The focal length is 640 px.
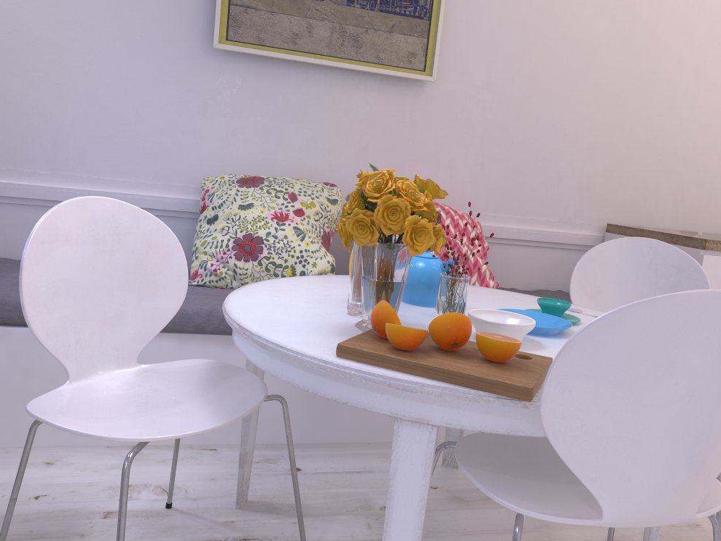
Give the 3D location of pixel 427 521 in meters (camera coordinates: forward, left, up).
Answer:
(1.83, -0.19, -0.72)

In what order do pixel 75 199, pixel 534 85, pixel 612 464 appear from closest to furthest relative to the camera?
1. pixel 612 464
2. pixel 75 199
3. pixel 534 85

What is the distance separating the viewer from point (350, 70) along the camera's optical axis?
2.82 meters

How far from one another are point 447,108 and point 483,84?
0.69 feet

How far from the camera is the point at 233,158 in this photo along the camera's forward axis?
2.76m

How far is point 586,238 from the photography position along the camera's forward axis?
325 cm

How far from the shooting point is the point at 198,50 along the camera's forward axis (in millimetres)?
2645

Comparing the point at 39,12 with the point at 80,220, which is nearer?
the point at 80,220

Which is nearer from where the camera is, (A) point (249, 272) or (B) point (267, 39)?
(A) point (249, 272)

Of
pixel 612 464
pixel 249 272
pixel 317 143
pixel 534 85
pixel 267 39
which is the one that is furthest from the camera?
pixel 534 85

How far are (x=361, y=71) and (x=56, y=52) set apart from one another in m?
1.23

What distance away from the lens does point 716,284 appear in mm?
2676

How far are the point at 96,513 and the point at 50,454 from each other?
1.32 ft

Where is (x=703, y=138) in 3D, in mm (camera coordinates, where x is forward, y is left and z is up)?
(3362, -1798, 692)

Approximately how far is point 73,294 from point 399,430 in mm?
790

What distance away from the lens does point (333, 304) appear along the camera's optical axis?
1597 mm

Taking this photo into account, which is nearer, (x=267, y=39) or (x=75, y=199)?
(x=75, y=199)

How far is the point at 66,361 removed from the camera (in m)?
1.37

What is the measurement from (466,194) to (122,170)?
1544 mm

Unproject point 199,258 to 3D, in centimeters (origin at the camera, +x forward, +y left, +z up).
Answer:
(238, 60, 4)

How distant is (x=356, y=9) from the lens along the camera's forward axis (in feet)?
8.93

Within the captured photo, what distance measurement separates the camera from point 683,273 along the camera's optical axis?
215 centimetres

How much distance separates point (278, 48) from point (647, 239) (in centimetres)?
162
